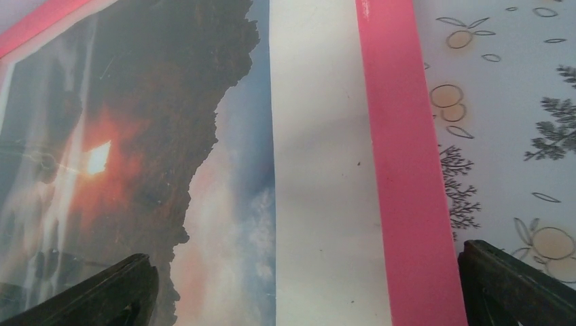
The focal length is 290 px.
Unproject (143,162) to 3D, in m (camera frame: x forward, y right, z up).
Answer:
(0.170, -0.085, 0.002)

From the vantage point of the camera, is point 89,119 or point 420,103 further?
point 89,119

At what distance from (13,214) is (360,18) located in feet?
0.956

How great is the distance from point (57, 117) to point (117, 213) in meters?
0.127

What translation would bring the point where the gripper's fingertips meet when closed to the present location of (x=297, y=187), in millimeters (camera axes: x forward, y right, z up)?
(27, 1, 25)

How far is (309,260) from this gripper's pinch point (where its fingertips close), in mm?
20

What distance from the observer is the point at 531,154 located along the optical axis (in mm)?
92

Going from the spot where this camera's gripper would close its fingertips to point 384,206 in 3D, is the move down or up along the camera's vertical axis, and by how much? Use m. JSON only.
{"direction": "up", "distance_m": 0.020}

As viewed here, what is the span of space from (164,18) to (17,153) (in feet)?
0.617

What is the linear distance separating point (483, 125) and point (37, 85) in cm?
34.5

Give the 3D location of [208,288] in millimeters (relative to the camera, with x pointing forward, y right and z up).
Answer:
(131, -36, -55)

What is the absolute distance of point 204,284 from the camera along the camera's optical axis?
13.2 centimetres

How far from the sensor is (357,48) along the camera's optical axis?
0.123 metres

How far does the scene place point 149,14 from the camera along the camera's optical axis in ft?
0.663

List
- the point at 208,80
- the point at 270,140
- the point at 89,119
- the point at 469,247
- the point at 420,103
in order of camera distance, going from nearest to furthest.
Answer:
1. the point at 469,247
2. the point at 420,103
3. the point at 270,140
4. the point at 208,80
5. the point at 89,119

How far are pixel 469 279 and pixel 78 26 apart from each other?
0.325m

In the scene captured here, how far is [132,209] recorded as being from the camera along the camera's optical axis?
0.165 meters

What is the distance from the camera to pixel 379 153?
4.23 inches

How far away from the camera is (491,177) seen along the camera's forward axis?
96 mm

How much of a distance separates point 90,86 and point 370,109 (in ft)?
0.702

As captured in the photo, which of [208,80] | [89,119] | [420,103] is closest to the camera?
[420,103]

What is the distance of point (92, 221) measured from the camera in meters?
0.181

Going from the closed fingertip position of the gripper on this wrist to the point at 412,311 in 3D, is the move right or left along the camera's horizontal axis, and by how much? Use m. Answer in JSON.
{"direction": "right", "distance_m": 0.037}

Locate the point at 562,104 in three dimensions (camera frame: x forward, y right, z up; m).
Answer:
(0.091, 0.086, 0.019)

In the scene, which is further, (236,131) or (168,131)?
(168,131)

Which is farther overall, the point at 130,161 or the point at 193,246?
the point at 130,161

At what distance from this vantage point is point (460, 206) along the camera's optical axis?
0.323 ft
